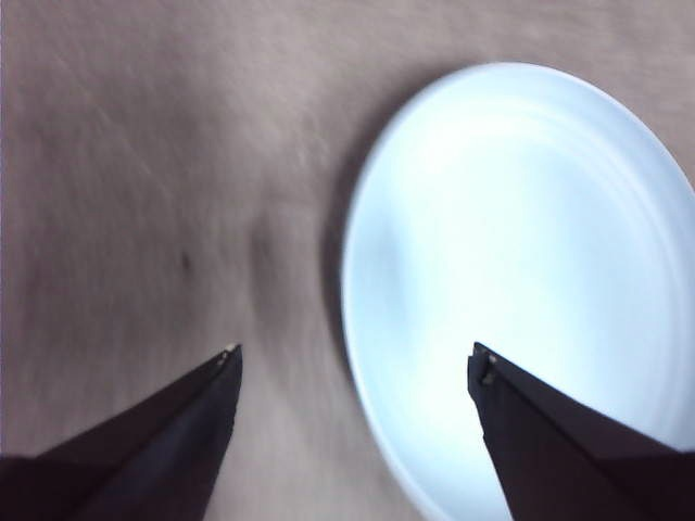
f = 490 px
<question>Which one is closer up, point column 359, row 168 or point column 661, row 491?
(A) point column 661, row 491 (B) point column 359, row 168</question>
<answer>A</answer>
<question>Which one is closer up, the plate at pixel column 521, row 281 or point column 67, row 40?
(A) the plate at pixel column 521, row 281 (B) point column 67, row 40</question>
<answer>B</answer>
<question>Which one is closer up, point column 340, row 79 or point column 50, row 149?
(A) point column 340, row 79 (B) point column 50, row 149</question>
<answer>B</answer>
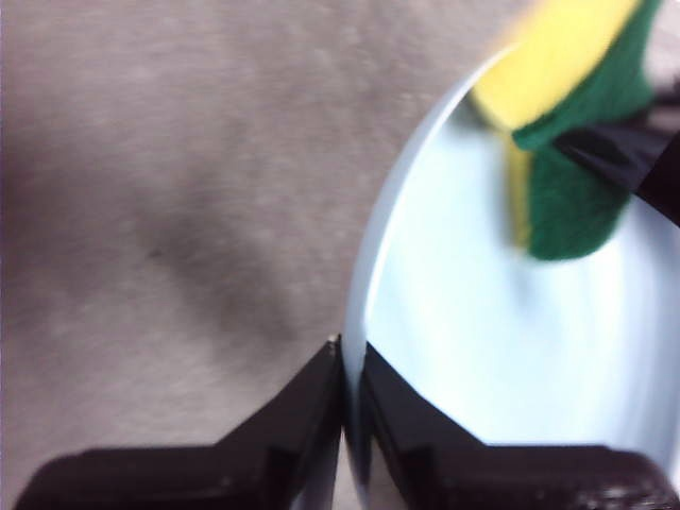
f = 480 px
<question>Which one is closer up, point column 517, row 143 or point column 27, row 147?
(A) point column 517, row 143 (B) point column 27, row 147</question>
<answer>A</answer>
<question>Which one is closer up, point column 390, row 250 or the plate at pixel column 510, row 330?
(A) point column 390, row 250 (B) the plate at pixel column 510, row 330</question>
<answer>A</answer>
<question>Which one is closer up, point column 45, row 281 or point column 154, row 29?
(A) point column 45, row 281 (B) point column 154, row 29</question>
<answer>A</answer>
